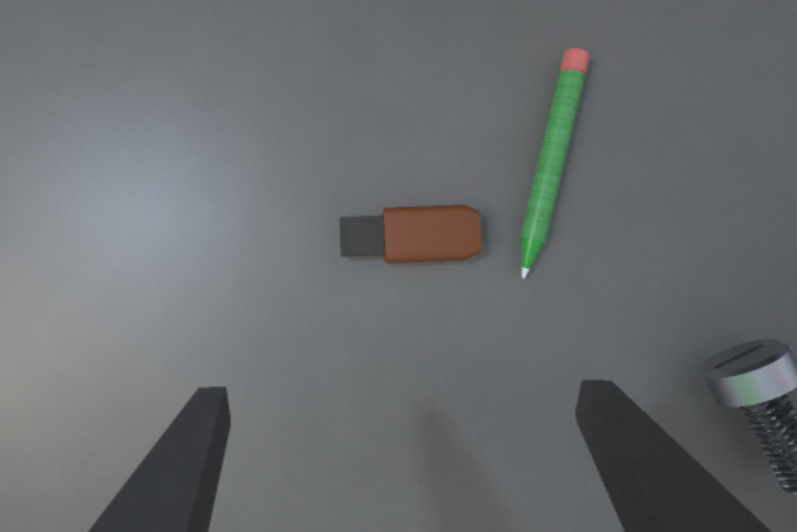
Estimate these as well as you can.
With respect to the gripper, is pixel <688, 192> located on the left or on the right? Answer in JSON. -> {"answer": "right"}
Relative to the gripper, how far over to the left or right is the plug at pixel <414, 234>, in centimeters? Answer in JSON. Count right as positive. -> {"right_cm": 1.4}
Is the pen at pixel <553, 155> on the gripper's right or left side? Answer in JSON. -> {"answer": "right"}
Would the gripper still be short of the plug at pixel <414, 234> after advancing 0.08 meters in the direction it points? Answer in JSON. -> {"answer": true}
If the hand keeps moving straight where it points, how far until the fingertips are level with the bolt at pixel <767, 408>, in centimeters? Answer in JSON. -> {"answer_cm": 7.0}
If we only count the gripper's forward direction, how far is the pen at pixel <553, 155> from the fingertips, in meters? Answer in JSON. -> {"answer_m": 0.130}
